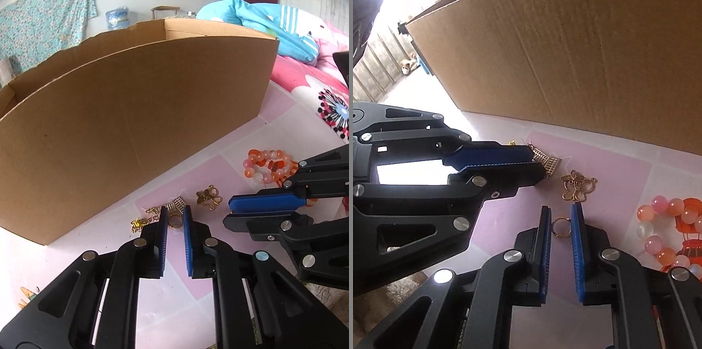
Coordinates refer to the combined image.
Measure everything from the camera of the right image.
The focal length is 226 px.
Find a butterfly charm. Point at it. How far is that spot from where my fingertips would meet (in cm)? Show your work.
Where the fingertips would meet: pixel (561, 219), depth ≈ 12.9 cm
Butterfly charm: pixel (578, 188), depth ≈ 15.8 cm
Ahead = object depth - fingertip depth = 15.8 - 12.9 = 2.9 cm
Right of the fingertips ≈ 1.3 cm
Down from the fingertips ≈ -1.4 cm
Total distance = √(ahead² + right² + down²) = √(2.9² + 1.3² + (-1.4)²) = 3.5 cm
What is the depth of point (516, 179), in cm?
14.6
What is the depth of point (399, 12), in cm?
141.3
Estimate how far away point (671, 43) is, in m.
0.087
